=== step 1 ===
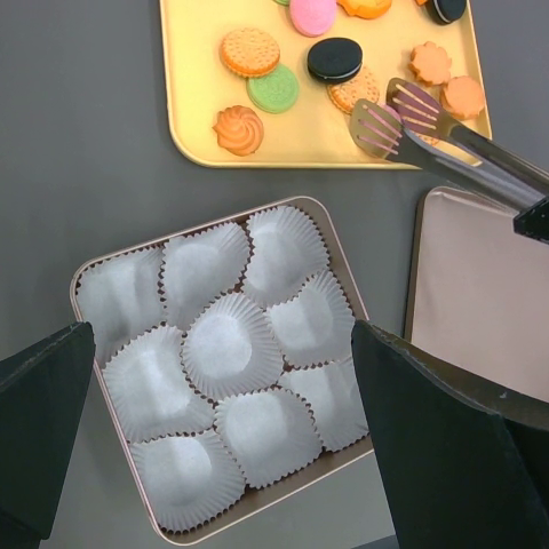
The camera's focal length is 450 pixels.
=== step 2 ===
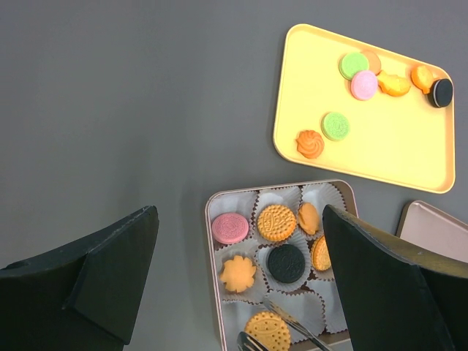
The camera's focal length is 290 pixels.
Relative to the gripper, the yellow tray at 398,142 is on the right.
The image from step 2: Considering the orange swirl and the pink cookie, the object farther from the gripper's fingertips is the orange swirl.
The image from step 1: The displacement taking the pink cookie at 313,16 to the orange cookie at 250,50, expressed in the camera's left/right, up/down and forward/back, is 6 cm to the left, 4 cm down and 2 cm back.
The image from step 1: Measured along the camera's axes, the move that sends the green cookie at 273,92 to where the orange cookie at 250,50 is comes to 2 cm to the left, 3 cm up and 1 cm back.
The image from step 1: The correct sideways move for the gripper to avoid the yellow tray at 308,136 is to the left.
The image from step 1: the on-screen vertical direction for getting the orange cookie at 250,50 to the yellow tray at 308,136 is down
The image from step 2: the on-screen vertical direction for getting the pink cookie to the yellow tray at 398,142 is up
